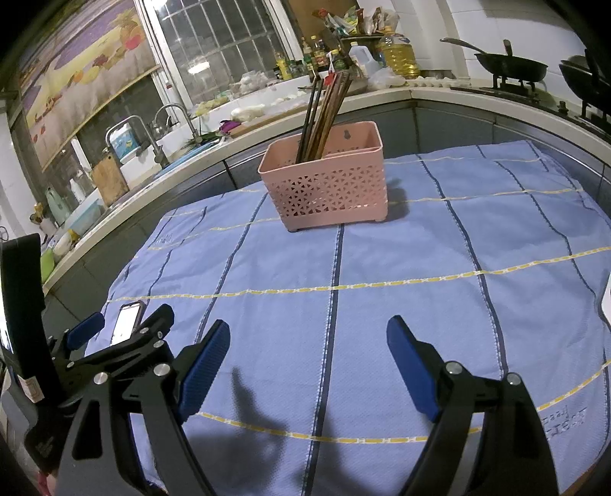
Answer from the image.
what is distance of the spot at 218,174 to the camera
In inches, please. 26.6 inches
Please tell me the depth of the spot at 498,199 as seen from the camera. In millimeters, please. 259 millimeters
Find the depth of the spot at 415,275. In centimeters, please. 23.2 centimeters
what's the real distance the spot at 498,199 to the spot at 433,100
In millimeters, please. 600 millimeters
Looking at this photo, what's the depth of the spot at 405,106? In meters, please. 0.704 meters
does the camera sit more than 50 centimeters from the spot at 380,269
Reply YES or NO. NO
